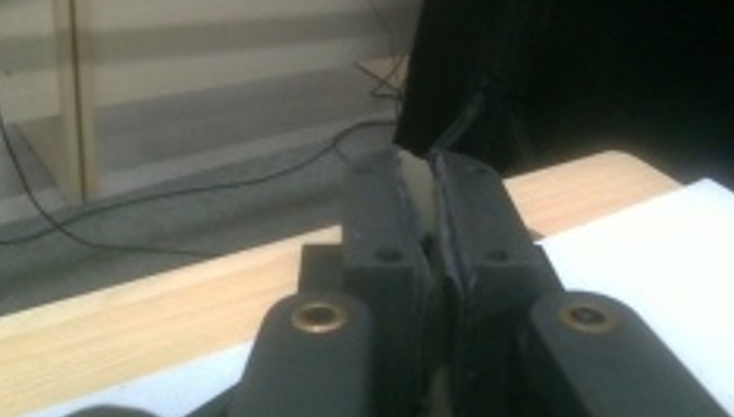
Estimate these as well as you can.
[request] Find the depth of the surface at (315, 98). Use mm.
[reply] Maybe 2202 millimeters.
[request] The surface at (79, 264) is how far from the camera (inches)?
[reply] I'd say 54.7 inches.
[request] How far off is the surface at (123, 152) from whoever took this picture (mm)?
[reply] Roughly 1770 millimeters from the viewpoint.
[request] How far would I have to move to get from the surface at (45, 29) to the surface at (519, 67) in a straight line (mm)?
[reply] About 1031 millimeters apart.
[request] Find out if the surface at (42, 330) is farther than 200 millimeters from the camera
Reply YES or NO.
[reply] YES.
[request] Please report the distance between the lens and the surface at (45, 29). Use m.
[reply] It's roughly 1.304 meters from the lens.
